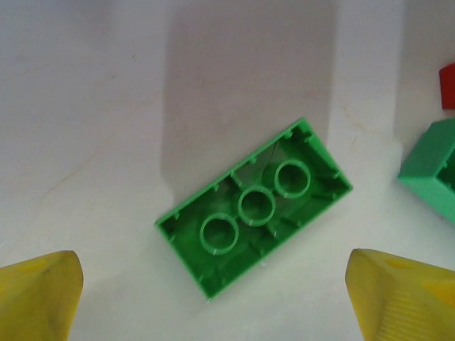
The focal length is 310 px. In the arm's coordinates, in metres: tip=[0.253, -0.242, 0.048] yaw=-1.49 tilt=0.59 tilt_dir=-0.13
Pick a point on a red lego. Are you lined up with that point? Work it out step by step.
Red lego: at (449, 75)
Where the gripper would land: (207, 256)
Gap right in the image ≈ 0.111 m
Gap up in the image ≈ 0.072 m
Image right, in the arm's axes = (cos(yaw), sin(yaw)) = (cos(-1.49), sin(-1.49)) = (0.081, -0.997)
Image up, in the arm's axes = (-sin(yaw), cos(yaw)) = (0.997, 0.081)
Move = gap right × image right + gap up × image up = 0.111 × (0.081, -0.997) + 0.072 × (0.997, 0.081) = (0.081, -0.105) m
New position = tip + move = (0.253, -0.242) + (0.081, -0.105) = (0.334, -0.347) m
Distance to move = √(0.081² + (-0.105)²) = 0.133 m
Lined up (within 0.02 m)? 0.133 ≥ 0.02, so no
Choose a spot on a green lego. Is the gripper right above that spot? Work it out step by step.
Green lego: at (256, 206)
Where the gripper would land: (207, 256)
Gap right in the image ≈ 0.019 m
Gap up in the image ≈ 0.016 m
Image right, in the arm's axes = (cos(yaw), sin(yaw)) = (cos(-1.49), sin(-1.49)) = (0.081, -0.997)
Image up, in the arm's axes = (-sin(yaw), cos(yaw)) = (0.997, 0.081)
Move = gap right × image right + gap up × image up = 0.019 × (0.081, -0.997) + 0.016 × (0.997, 0.081) = (0.017, -0.018) m
New position = tip + move = (0.253, -0.242) + (0.017, -0.018) = (0.270, -0.260) m
Distance to move = √(0.017² + (-0.018)²) = 0.025 m
Lined up (within 0.02 m)? 0.025 ≥ 0.02, so no
